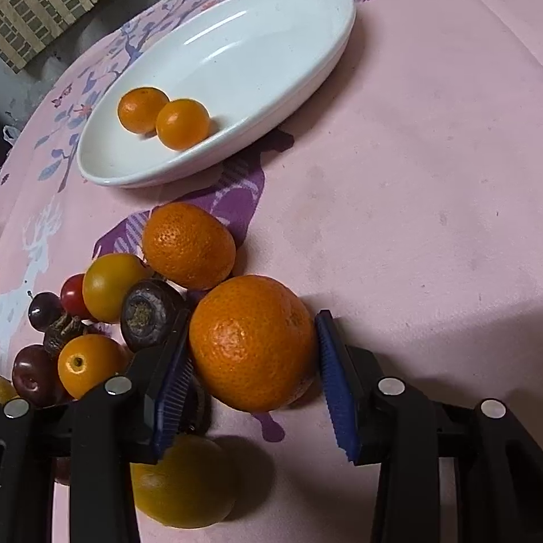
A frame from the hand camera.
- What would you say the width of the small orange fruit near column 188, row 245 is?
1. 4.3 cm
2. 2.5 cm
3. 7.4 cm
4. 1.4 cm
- 1.
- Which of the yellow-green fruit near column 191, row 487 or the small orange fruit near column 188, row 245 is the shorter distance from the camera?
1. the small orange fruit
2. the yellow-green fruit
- 2.
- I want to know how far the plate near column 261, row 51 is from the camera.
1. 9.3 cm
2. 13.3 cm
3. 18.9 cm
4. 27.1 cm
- 4.
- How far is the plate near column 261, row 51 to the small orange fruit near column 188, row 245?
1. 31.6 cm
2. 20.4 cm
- 2.
